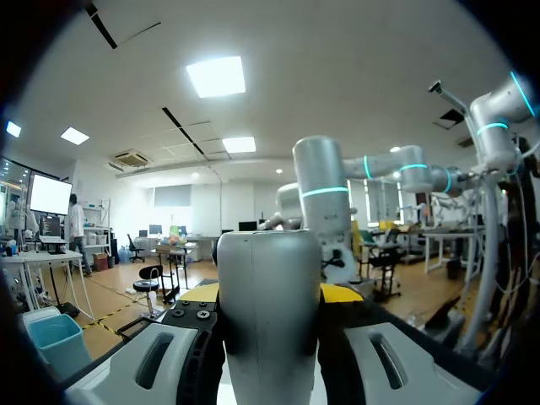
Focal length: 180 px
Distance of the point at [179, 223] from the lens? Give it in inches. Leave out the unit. 186
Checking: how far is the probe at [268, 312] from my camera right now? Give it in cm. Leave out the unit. 7
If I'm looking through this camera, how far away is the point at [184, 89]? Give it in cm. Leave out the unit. 160
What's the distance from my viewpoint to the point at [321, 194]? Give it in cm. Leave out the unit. 30
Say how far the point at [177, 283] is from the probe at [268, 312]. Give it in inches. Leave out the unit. 121
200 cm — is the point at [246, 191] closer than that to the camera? No.
